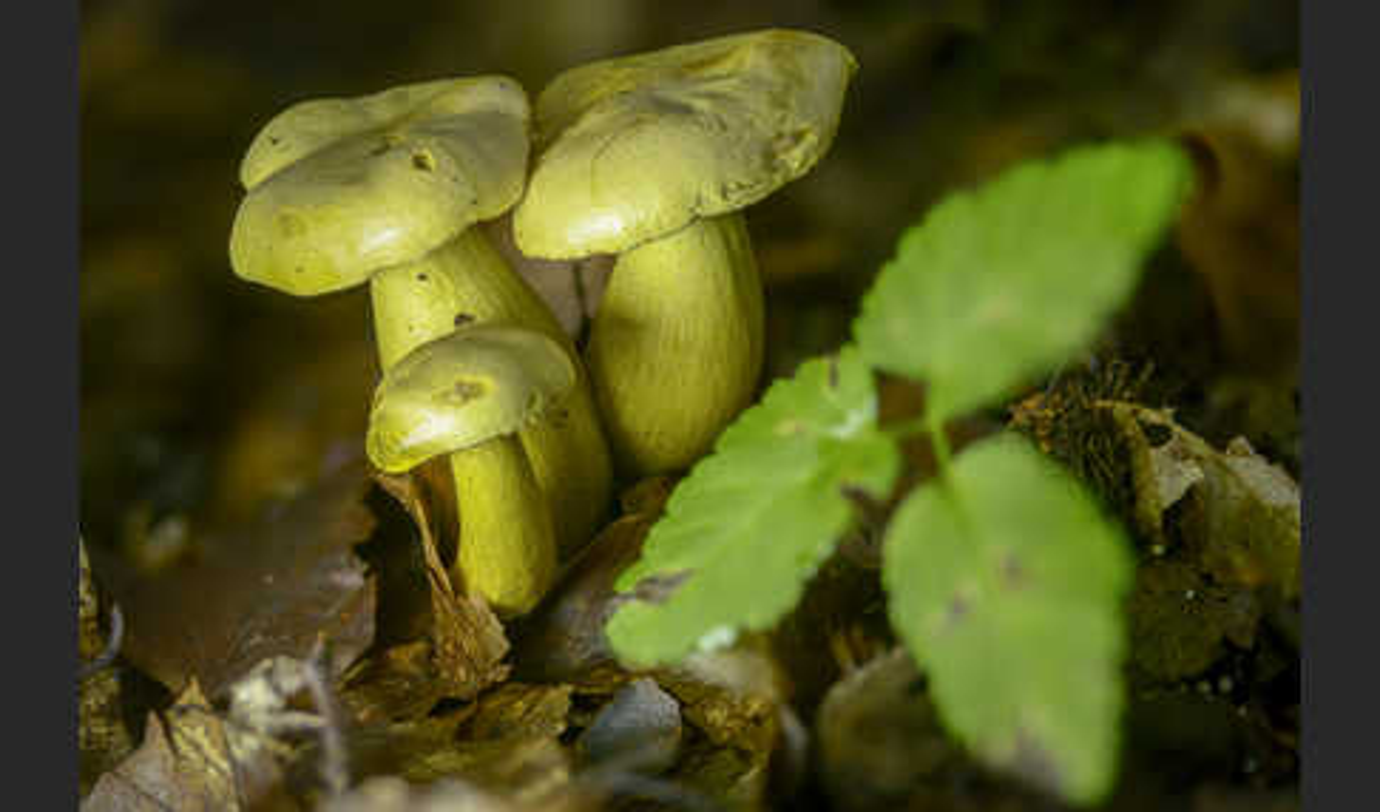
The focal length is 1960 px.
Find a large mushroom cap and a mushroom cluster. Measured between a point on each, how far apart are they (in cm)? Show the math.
Large mushroom cap: pixel (677, 137), depth: about 29.5 cm
Mushroom cluster: pixel (572, 203), depth: about 29.7 cm
Offset in the image plane: about 1.9 cm
Depth offset = 29.7 - 29.5 = 0.2 cm
Distance = sqrt(offset in the image plane^2 + depth offset^2) = sqrt(1.9^2 + 0.2^2) = 1.9 cm
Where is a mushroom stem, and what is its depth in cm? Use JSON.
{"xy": [518, 305], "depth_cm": 32.9}
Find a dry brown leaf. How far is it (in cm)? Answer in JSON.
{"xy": [259, 591], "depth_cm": 34.1}
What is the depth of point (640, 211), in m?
0.293
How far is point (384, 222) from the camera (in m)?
0.290
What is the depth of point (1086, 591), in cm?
21.7
